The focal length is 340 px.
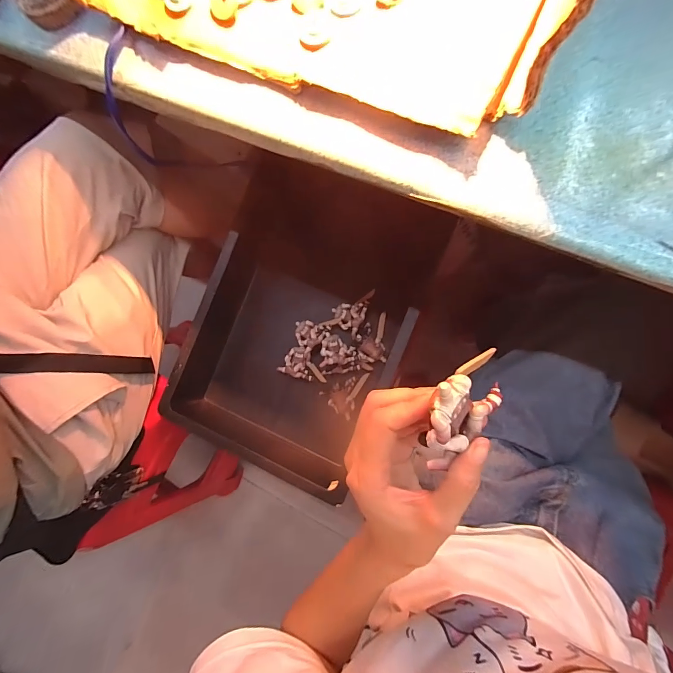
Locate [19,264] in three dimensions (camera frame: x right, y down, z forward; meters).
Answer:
(-0.407, -0.093, 0.441)

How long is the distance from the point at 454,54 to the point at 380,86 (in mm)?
57

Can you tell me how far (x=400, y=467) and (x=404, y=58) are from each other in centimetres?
29.9

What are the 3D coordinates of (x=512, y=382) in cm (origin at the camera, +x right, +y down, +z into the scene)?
(20.4, 5.3, 39.7)

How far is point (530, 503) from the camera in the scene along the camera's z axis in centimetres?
39.7

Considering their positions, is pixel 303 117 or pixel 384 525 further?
pixel 303 117

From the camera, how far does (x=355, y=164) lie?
0.265 meters

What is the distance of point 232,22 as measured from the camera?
27.3cm

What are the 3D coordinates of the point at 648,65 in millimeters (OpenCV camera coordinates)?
(213, -185, 229)

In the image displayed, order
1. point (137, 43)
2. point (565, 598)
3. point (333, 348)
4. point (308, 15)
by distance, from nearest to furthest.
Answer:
point (308, 15), point (137, 43), point (565, 598), point (333, 348)

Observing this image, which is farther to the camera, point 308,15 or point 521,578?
point 521,578

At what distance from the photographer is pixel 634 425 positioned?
0.830 meters

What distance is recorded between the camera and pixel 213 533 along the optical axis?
1049 mm

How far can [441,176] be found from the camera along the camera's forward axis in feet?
0.824

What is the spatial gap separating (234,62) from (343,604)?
438 mm

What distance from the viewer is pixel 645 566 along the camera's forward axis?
0.370m

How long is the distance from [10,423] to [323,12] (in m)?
0.496

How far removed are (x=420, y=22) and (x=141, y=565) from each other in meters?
1.570

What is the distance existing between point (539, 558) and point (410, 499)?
262mm

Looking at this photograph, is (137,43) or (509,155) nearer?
(509,155)

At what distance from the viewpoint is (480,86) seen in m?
0.236

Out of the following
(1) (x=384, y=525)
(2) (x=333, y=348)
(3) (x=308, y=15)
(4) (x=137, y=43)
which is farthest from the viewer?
(2) (x=333, y=348)

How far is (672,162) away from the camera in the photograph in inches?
8.84
